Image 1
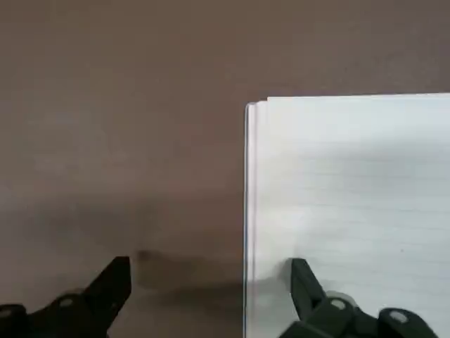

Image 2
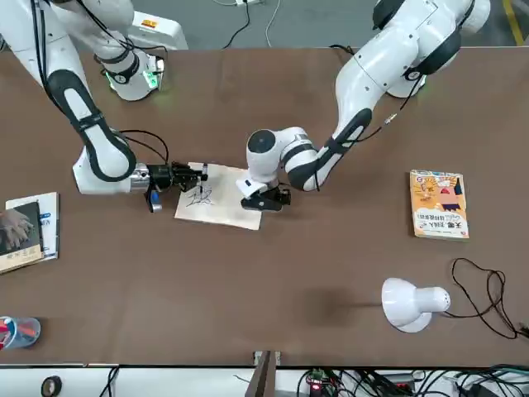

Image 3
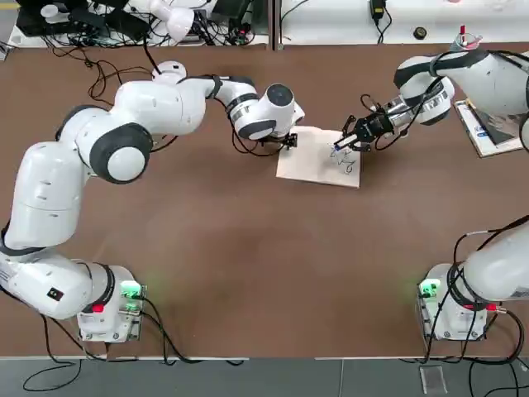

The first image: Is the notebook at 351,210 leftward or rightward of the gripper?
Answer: right
